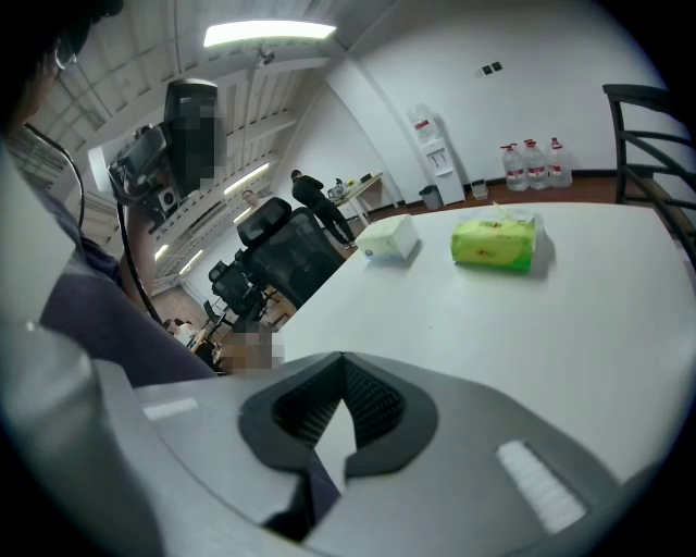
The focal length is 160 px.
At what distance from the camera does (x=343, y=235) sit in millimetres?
2936

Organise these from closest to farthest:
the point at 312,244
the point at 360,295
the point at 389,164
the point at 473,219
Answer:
the point at 473,219 → the point at 360,295 → the point at 312,244 → the point at 389,164

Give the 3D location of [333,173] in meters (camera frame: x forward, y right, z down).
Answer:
(3.372, -0.320, -2.264)

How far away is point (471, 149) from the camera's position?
4.809 ft

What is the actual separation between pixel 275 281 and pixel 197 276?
483.0 centimetres

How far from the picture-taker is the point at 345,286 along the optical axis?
45.7 cm

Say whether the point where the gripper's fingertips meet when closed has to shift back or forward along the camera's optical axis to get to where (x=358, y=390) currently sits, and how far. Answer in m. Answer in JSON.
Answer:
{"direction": "back", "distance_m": 0.023}

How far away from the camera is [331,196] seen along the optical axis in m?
2.964

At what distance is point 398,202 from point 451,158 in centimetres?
140.2

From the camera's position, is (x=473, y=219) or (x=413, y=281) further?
(x=413, y=281)

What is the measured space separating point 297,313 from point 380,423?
47.8cm

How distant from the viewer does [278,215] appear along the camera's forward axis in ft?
3.116

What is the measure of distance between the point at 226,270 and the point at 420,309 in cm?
262.3

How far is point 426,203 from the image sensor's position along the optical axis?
6.895ft

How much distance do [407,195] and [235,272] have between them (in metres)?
2.987

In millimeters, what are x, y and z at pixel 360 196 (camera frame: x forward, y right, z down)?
(3433, 289, -1711)

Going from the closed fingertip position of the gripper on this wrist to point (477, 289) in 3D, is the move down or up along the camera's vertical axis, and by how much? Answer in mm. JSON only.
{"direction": "up", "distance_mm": 27}

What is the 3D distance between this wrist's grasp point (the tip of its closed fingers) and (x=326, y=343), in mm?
247

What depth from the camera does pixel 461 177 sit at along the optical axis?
179.9cm

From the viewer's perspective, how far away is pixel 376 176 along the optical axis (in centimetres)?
271.4

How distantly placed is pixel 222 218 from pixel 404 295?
564.0 centimetres

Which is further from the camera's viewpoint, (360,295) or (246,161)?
(246,161)

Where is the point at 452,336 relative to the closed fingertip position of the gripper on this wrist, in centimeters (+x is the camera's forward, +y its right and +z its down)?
(8.8, 15.2, 3.4)

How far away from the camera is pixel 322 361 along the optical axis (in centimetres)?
9.1

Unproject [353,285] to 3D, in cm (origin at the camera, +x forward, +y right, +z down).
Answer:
(43.6, 1.7, 3.3)

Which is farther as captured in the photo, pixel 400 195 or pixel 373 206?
pixel 373 206

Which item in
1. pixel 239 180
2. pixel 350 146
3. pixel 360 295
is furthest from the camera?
pixel 239 180
